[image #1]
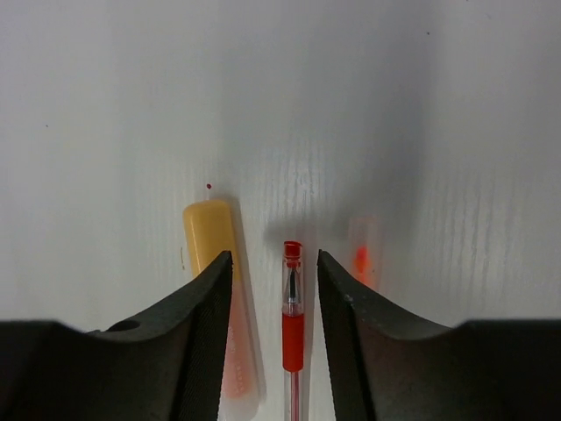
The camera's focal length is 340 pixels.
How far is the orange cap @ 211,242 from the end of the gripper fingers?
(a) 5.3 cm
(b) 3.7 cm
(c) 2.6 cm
(b) 3.7 cm
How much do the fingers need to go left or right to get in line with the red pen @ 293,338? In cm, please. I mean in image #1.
0.9 cm right
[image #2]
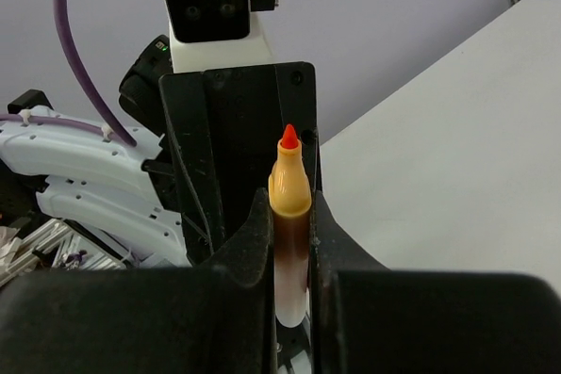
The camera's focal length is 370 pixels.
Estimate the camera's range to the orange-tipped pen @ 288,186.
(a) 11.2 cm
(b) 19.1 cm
(a) 11.2 cm
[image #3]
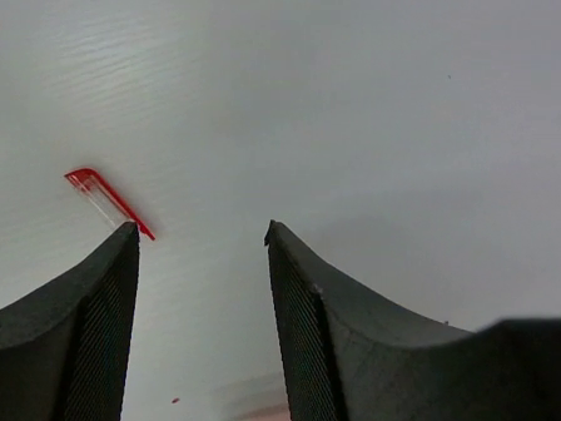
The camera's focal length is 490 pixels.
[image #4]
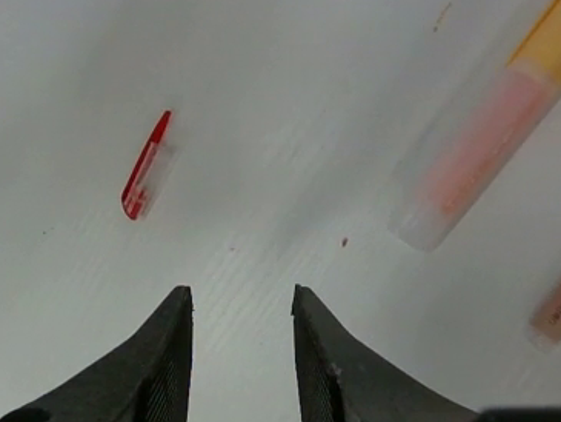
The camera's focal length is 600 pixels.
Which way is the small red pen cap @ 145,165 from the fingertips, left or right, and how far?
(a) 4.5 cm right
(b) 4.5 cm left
(b) 4.5 cm left
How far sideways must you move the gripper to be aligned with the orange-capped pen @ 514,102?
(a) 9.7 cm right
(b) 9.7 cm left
(a) 9.7 cm right
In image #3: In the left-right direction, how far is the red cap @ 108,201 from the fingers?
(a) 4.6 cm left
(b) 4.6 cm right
(a) 4.6 cm left
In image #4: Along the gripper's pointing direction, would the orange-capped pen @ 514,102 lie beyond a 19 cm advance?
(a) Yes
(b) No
(b) No
